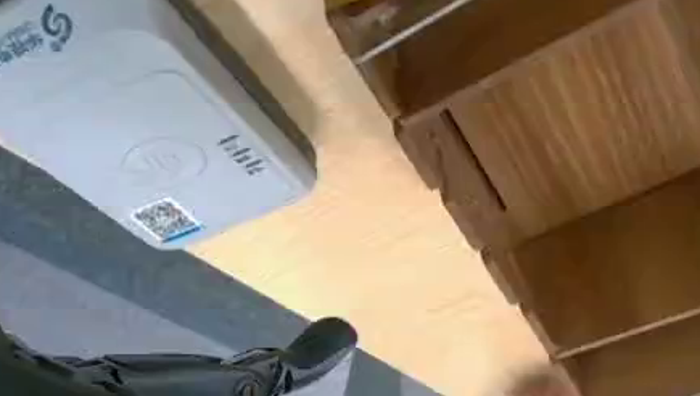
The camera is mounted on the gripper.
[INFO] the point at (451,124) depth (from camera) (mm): 248
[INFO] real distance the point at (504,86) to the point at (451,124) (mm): 23
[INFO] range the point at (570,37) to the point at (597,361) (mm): 136
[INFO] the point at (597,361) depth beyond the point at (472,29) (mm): 55
